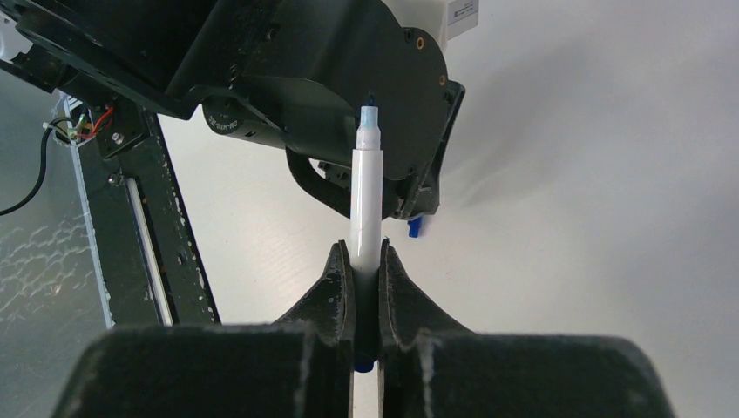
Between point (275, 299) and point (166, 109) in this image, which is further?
point (275, 299)

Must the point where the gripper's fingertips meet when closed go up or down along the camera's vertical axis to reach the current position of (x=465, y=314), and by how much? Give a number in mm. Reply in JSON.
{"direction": "down", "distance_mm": 77}

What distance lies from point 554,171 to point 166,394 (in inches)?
14.49

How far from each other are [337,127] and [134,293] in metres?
0.402

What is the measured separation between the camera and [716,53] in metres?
0.337

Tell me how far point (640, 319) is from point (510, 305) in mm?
100

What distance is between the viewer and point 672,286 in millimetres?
299

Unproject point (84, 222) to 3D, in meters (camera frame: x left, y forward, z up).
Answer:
(0.359, 0.464, -0.017)

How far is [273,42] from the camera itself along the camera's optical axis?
12.9cm

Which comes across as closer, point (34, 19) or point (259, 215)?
point (34, 19)

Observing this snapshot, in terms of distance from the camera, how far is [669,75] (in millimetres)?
342

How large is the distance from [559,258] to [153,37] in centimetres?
32.6

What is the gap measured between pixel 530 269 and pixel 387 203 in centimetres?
16.0

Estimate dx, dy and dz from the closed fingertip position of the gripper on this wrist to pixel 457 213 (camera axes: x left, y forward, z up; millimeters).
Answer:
(-83, 208, 12)

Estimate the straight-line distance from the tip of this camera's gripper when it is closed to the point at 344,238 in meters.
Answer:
0.231

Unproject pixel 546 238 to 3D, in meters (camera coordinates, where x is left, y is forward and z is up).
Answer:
(-0.155, 0.332, -0.026)

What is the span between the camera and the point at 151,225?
44.2 cm

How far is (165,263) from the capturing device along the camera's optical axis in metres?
0.424

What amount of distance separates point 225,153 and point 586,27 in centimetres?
41.2

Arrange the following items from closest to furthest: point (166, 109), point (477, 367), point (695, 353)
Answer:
point (477, 367), point (166, 109), point (695, 353)

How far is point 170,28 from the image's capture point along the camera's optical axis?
13.3 centimetres

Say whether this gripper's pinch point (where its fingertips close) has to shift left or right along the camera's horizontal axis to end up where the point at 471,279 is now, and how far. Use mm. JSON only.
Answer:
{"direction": "right", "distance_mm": 90}

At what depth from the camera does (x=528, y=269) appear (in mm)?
329

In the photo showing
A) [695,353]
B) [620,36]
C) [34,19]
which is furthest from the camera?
[620,36]

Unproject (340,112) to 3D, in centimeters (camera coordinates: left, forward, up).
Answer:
(1.1, 12.8, 3.3)

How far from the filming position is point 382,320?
0.078m

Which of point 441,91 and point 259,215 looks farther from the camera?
point 259,215
